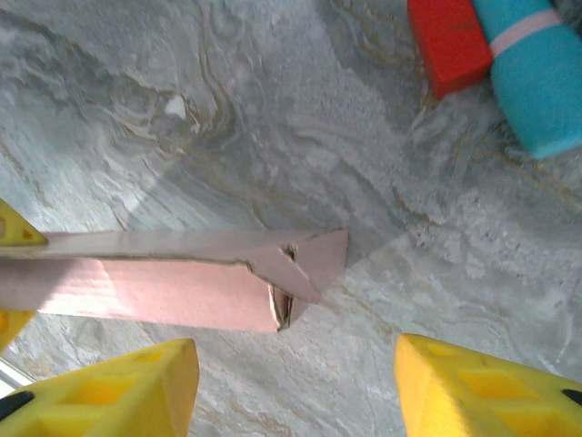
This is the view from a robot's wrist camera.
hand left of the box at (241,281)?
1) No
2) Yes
1) No
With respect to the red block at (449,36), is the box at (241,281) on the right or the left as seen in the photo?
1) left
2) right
1) left
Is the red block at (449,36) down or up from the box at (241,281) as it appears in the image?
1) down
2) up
2) up
